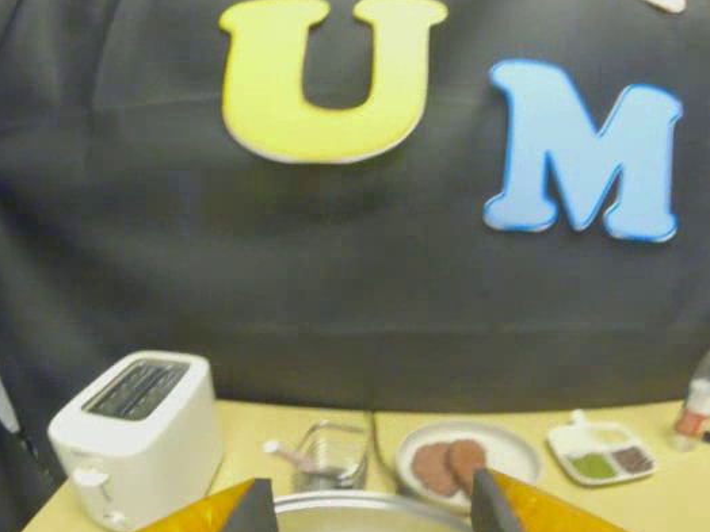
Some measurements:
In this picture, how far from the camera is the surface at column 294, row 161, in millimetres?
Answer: 554 mm
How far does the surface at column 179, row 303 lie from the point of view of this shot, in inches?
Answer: 24.7 in
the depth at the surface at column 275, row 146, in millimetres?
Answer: 551 mm
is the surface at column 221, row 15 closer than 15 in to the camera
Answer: no
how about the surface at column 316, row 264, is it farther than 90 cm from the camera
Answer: no
